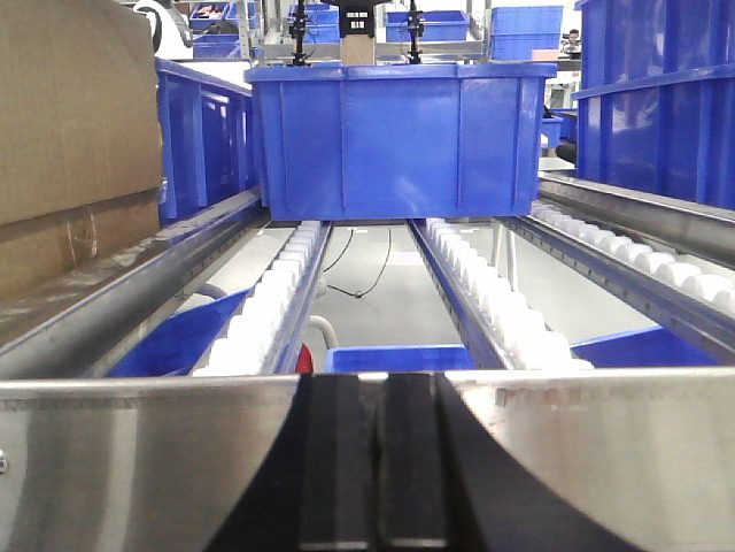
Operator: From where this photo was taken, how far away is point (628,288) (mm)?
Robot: 475 millimeters
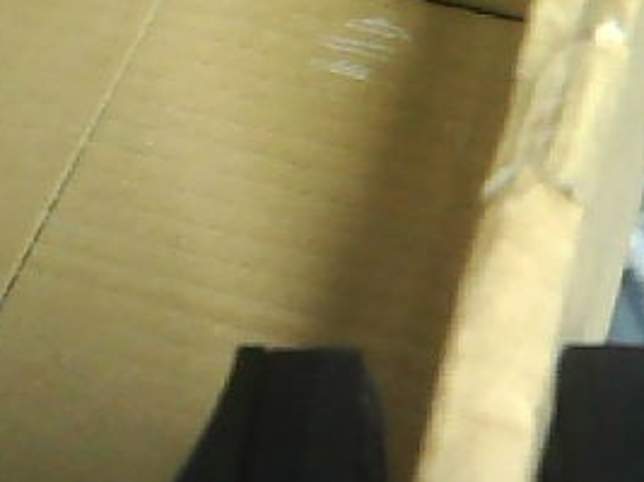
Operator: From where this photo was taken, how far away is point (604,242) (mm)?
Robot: 140 millimeters
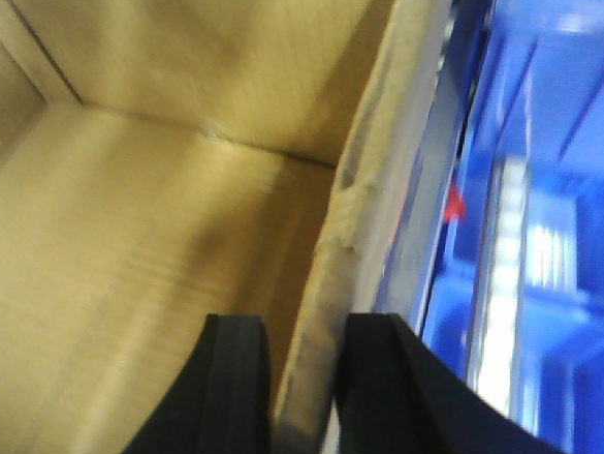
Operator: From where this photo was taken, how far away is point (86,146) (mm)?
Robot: 376 millimeters
